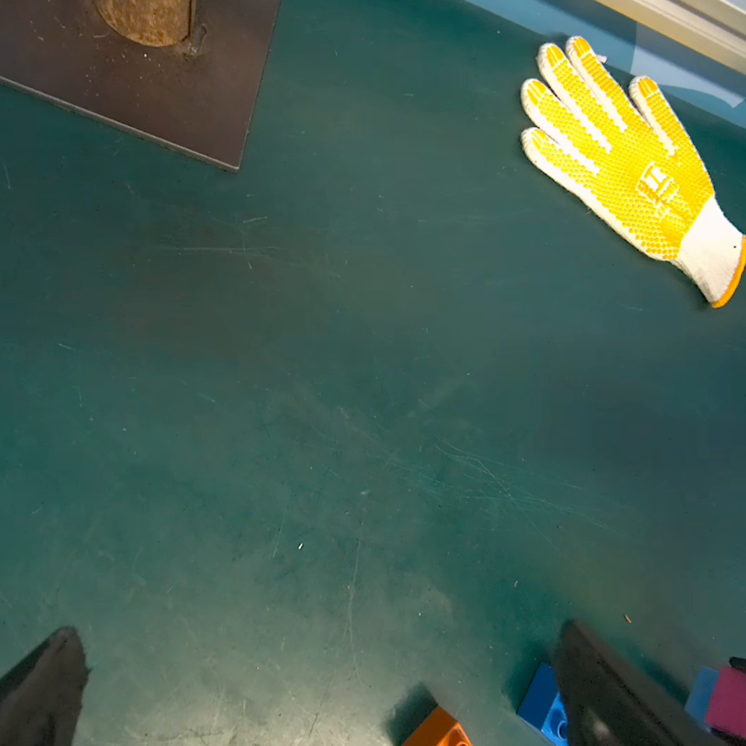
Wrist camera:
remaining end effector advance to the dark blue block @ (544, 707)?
Roughly 8.3 centimeters.
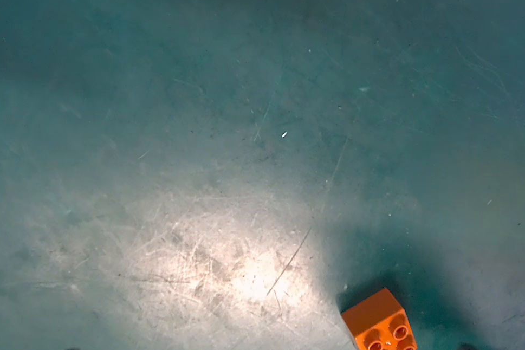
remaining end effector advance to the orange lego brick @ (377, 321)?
Roughly 7.5 centimeters.
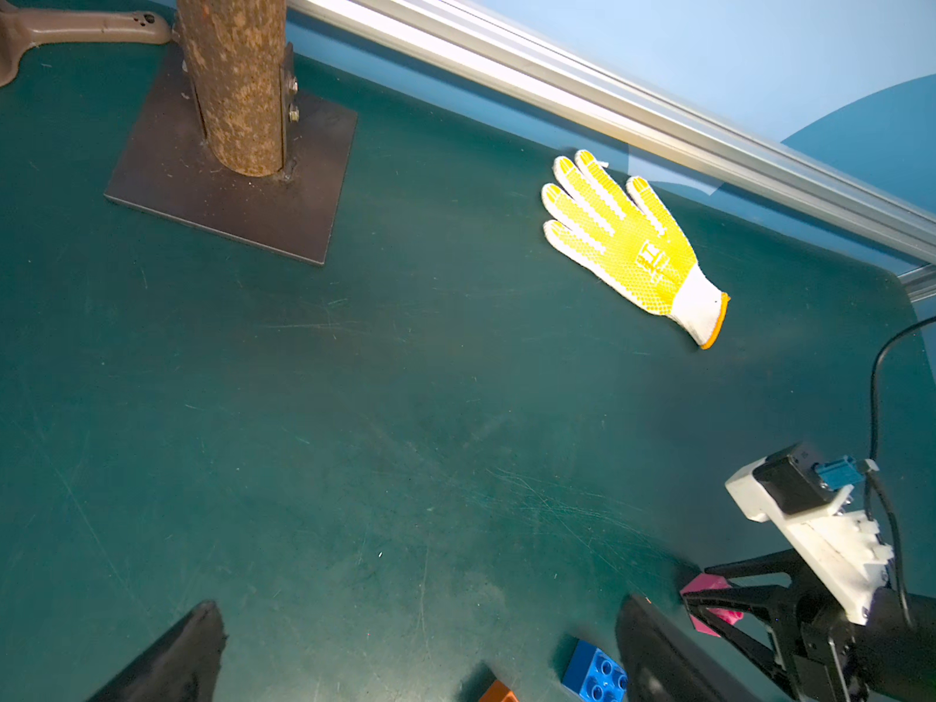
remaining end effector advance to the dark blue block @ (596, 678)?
Roughly 8.6 centimeters.
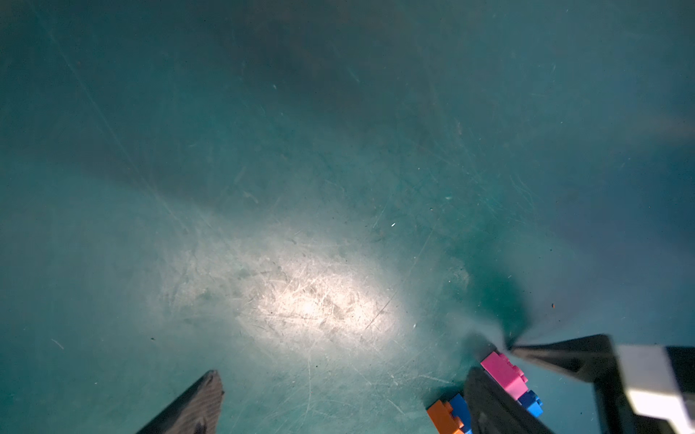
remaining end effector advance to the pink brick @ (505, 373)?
Roughly 9.5 centimeters.
